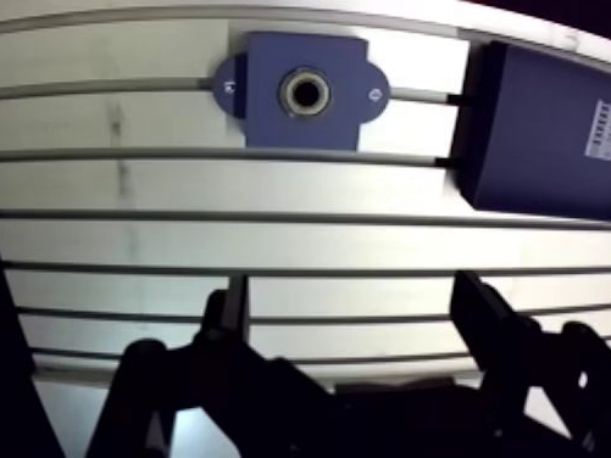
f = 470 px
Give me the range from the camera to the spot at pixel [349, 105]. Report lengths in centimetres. Roughly 29.2 centimetres
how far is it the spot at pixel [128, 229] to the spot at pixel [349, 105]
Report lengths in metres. Roughly 0.189 metres
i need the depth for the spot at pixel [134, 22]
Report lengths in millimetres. Roughly 272 millimetres
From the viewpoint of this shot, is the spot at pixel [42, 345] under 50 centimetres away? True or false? True
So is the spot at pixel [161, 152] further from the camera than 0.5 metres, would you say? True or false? False
